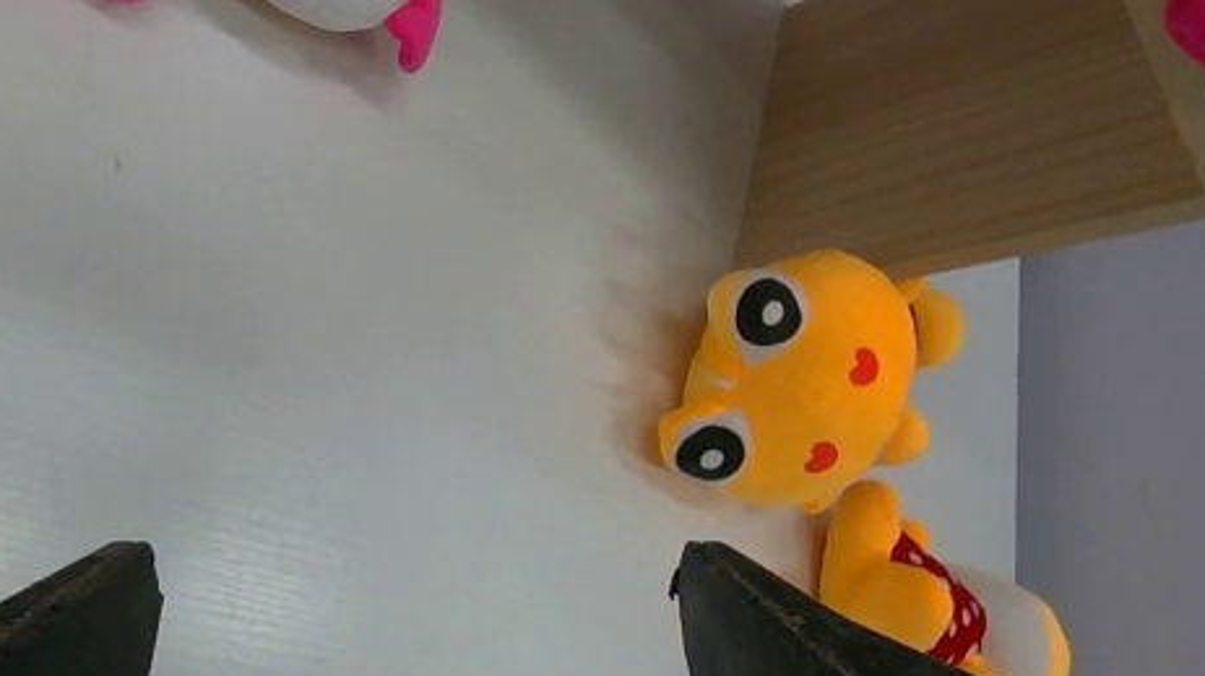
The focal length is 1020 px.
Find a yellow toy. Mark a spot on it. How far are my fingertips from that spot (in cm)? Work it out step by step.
Where the fingertips would meet: at (417, 562), depth ≈ 14.9 cm
Yellow toy: at (818, 344), depth ≈ 40.9 cm
Forward = object depth − fingertip depth = 40.9 − 14.9 = 26.0 cm
Right of the fingertips ≈ 15.1 cm
Down from the fingertips ≈ -5.9 cm
Distance = √(forward² + right² + down²) = √(26.0² + 15.1² + (-5.9)²) = 30.6 cm
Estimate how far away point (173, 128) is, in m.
0.303
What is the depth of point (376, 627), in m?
0.339
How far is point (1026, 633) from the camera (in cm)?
54.0
